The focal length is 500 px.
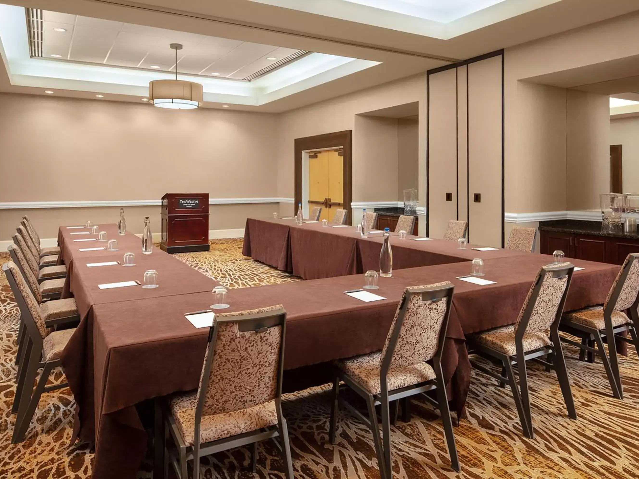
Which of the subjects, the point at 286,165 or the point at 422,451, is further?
the point at 286,165

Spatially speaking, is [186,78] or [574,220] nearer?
[574,220]

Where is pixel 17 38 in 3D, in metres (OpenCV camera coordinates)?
(-4.73, -3.15, 8.04)

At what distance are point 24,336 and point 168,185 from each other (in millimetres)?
8536

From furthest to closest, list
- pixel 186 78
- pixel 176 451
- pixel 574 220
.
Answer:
pixel 186 78
pixel 574 220
pixel 176 451

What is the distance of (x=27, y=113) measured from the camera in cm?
1014

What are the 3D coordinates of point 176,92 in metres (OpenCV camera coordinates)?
(-2.18, -2.24, 7.74)

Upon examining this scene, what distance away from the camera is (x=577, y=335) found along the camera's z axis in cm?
343

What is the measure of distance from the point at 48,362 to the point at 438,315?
2.05m

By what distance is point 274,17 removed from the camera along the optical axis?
535cm

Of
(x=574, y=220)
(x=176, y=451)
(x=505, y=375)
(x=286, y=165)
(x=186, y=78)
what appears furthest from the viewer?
(x=286, y=165)

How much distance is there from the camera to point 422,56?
687 centimetres

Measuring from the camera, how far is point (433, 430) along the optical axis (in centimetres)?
279

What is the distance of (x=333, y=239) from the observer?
6.29 metres

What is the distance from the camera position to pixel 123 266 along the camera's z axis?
402cm

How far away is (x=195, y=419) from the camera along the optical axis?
187 centimetres

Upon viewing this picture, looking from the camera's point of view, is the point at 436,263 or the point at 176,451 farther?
the point at 436,263

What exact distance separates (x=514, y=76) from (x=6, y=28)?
7.25 meters

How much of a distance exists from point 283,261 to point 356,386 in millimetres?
5157

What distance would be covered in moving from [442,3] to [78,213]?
8.42 meters

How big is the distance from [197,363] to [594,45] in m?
5.53

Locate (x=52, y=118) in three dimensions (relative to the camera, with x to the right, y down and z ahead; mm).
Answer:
(-5412, -2449, 10364)

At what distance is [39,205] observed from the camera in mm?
10379
